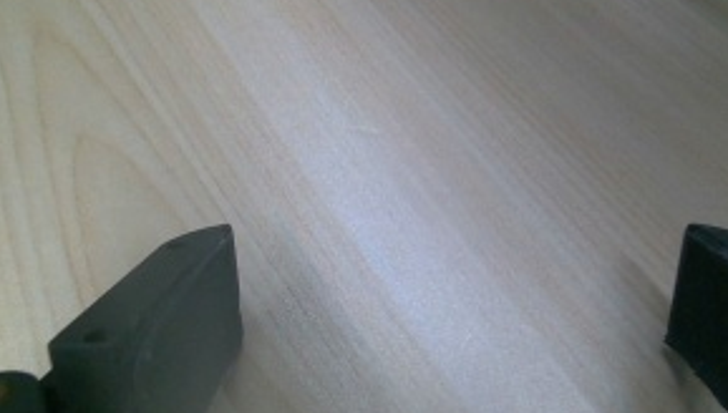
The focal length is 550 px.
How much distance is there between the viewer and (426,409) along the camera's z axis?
9.4 cm

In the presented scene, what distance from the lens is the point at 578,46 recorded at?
0.135 meters

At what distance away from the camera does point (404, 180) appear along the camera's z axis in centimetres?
11.9

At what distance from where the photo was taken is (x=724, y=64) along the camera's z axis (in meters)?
0.128

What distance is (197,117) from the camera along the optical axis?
13.3 centimetres

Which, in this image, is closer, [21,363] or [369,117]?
[21,363]

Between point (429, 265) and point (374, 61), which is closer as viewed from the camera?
point (429, 265)

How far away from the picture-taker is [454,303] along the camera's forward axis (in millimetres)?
104

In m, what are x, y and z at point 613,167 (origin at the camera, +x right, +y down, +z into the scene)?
(0.055, -0.009, 0.116)

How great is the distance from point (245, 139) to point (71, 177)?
0.127ft

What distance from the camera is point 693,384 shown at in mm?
92

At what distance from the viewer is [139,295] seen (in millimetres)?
71

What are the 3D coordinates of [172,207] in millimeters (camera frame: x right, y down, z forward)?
(-41, 0, 120)

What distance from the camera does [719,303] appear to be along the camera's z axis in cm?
7.4

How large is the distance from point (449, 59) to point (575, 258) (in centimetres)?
5.9

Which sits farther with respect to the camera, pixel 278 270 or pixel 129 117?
pixel 129 117

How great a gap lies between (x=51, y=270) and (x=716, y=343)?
122mm

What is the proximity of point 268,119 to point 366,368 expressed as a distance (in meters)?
0.063

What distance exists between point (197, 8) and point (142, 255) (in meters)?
0.074

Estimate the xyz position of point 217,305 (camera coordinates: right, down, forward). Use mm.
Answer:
(-22, 15, 84)

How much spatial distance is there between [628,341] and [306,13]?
112 mm
